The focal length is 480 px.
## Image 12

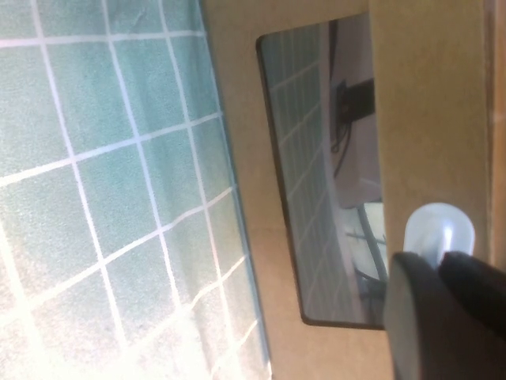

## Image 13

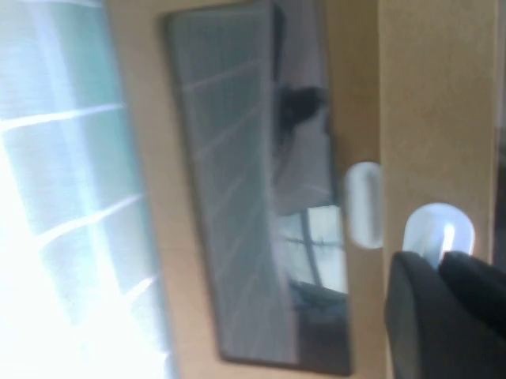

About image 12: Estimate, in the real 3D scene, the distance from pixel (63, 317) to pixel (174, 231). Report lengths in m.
Pixel (63, 317) and pixel (174, 231) are 0.081m apart.
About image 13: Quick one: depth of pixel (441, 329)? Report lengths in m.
Looking through the camera, pixel (441, 329) is about 0.075m away.
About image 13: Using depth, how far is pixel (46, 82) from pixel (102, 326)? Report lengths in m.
As the crow flies, pixel (46, 82) to pixel (102, 326) is 0.119m.
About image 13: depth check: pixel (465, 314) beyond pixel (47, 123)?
No.
